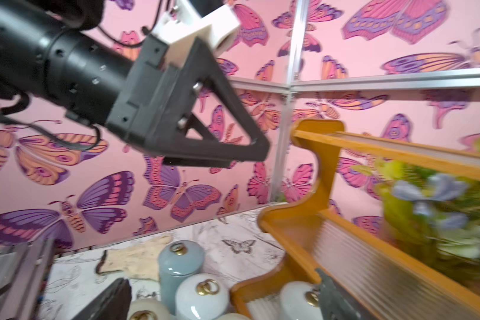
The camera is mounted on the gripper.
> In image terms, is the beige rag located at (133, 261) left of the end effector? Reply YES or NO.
YES
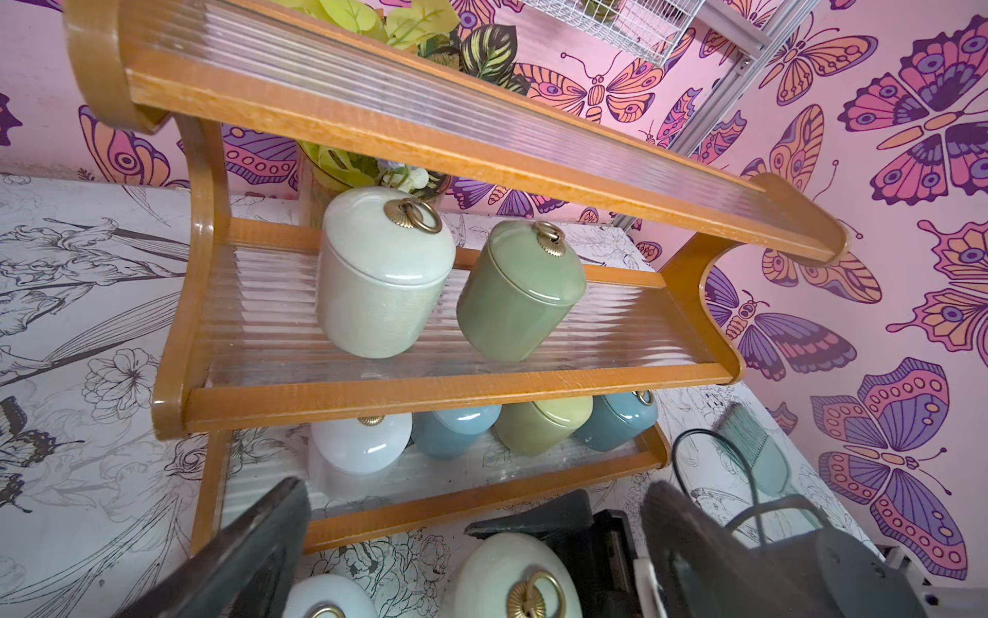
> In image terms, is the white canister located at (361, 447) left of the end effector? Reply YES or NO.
YES
